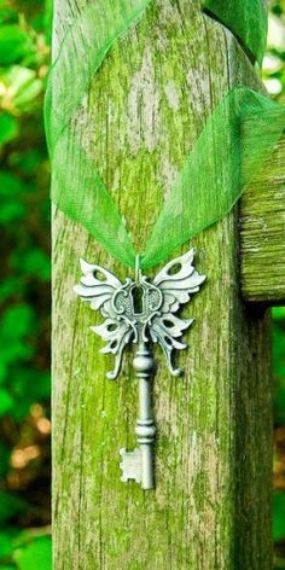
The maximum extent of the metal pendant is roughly 2.6 in.
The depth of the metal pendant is 15.7 in.
